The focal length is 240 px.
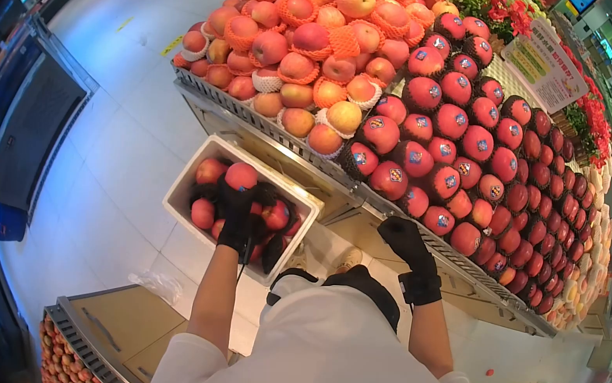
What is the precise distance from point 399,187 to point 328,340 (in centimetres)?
42.0

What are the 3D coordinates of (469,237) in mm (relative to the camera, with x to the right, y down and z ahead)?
(453, 129, 549)

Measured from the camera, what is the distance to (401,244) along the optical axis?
0.471 metres

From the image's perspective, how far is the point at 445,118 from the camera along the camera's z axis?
533 millimetres

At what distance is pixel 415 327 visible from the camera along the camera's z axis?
39.4cm

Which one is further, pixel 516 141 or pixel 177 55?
pixel 177 55

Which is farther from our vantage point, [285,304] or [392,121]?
[392,121]

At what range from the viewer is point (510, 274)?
55.0cm

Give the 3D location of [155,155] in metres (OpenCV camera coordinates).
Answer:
(-1.258, -0.296, 1.714)

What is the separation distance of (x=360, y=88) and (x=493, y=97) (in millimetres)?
425

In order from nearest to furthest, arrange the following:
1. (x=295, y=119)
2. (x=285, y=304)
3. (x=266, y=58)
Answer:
(x=285, y=304)
(x=266, y=58)
(x=295, y=119)

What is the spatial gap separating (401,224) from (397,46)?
447 mm

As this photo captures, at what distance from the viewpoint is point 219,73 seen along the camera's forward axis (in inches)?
24.18

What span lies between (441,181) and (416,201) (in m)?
0.089

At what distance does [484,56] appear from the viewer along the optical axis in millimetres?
483

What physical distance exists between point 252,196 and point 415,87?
1.681ft

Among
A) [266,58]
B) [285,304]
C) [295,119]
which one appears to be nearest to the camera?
[285,304]

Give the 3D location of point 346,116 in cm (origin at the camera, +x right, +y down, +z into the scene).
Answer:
(9.3, -17.6, 54.2)

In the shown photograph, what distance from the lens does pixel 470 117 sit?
541mm

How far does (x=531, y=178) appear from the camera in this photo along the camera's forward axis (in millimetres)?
530

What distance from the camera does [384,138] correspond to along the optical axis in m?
0.557

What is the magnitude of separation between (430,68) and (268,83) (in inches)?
16.63
